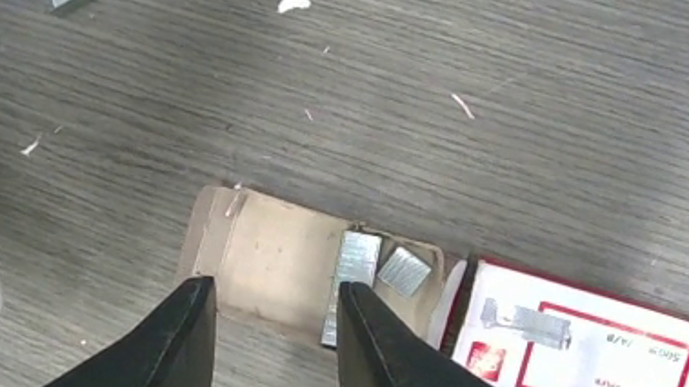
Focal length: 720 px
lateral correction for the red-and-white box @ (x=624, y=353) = right 97mm
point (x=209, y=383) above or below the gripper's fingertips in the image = below
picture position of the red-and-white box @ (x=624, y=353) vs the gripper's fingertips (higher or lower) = lower
